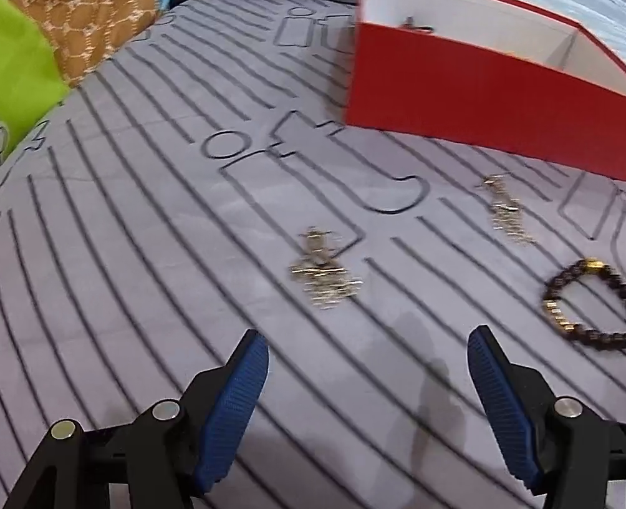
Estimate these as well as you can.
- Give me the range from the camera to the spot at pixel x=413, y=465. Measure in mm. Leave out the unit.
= 114
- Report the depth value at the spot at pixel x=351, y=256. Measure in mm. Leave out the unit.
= 164
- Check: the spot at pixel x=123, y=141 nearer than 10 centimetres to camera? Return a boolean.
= False
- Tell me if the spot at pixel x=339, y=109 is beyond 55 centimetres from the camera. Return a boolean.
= False
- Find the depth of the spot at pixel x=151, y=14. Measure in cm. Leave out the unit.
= 32.9
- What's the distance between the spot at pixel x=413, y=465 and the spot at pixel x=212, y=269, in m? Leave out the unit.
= 0.108
